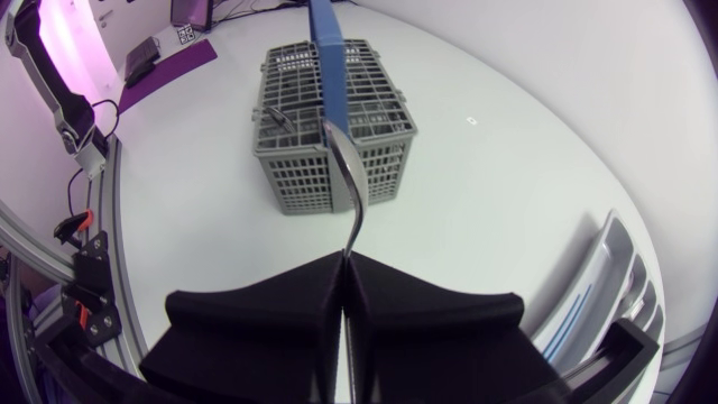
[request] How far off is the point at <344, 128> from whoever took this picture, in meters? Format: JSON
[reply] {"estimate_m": 0.196}
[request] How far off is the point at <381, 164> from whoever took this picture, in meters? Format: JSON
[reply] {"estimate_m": 0.255}
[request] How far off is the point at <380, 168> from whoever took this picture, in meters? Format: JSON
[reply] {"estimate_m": 0.262}
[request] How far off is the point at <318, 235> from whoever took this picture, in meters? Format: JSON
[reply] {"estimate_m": 0.294}
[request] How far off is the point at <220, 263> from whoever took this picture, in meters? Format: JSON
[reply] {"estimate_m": 0.271}
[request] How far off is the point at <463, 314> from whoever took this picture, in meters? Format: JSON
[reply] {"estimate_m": 0.040}
